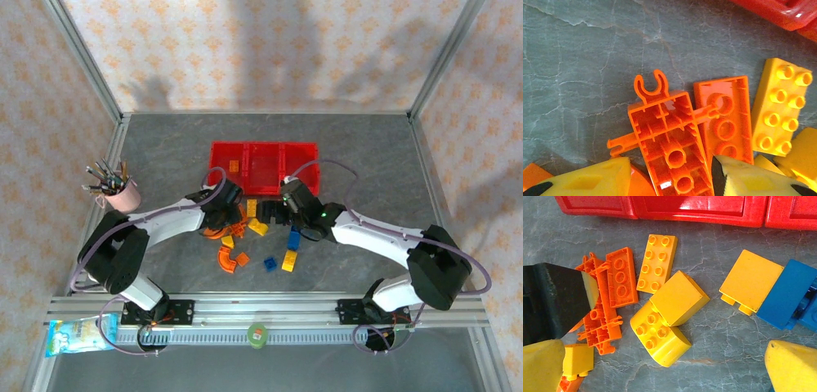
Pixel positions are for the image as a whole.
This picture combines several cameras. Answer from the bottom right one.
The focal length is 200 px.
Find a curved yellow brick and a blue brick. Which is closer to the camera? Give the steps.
Curved yellow brick: at (660, 340), depth: about 18.2 cm
Blue brick: at (788, 293), depth: about 13.7 cm
Depths: 13.7 < 18.2
Answer: blue brick
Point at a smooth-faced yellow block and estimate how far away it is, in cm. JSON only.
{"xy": [678, 297], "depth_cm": 17.0}
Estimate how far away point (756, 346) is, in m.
0.17
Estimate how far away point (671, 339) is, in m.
0.18
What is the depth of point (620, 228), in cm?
25.4
